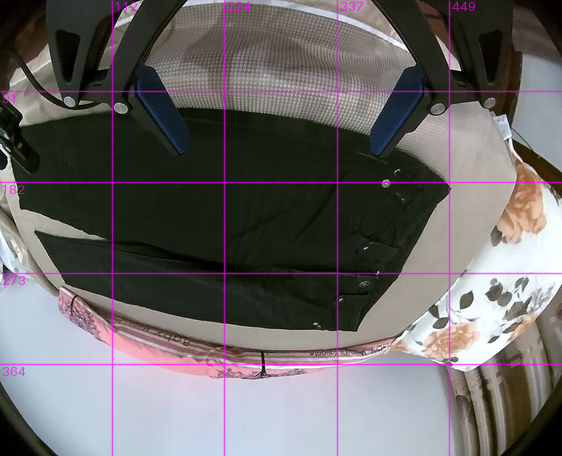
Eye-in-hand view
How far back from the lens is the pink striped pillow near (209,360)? 41.2 cm.
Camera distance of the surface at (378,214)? 23.7 cm.
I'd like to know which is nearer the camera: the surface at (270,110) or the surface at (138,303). The surface at (270,110).
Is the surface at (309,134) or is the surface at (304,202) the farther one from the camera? The surface at (304,202).
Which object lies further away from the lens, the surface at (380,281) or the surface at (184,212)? The surface at (380,281).
